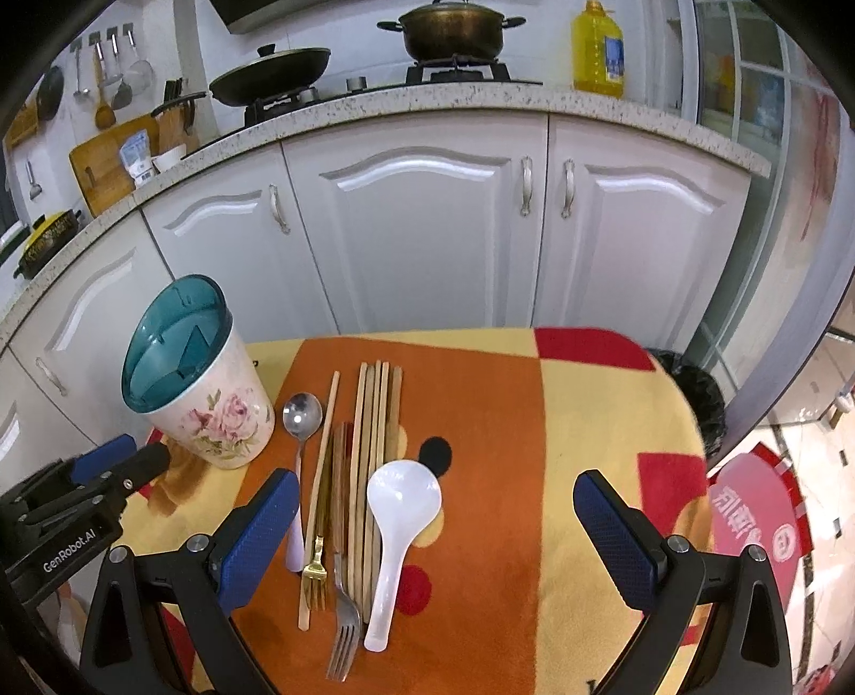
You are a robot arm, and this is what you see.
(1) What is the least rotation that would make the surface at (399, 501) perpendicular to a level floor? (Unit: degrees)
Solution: about 69 deg
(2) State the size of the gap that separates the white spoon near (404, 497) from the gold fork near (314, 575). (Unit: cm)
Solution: about 4 centimeters
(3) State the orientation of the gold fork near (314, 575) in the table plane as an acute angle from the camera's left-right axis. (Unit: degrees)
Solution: about 88 deg
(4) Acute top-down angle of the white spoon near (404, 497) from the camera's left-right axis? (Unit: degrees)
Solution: about 88 deg
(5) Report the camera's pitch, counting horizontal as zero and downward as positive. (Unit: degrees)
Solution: about 44 deg
